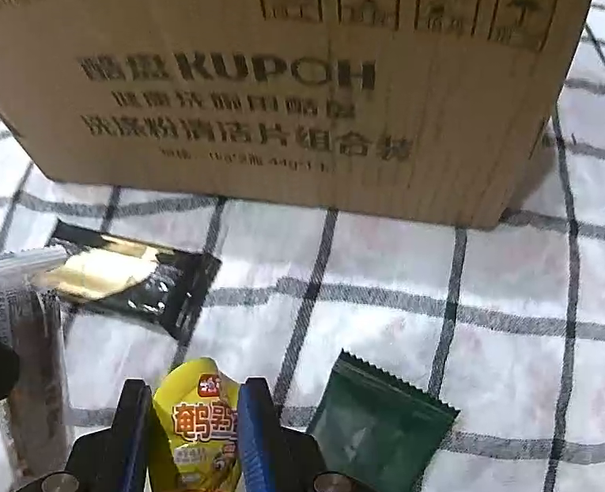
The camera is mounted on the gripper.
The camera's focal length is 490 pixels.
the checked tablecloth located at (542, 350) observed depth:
19.2 cm.
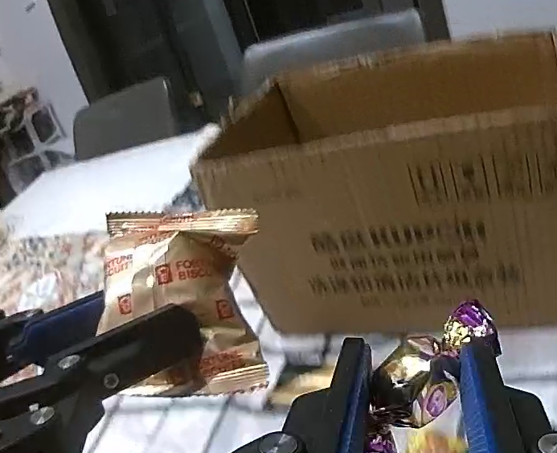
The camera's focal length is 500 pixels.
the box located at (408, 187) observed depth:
24.5 cm.
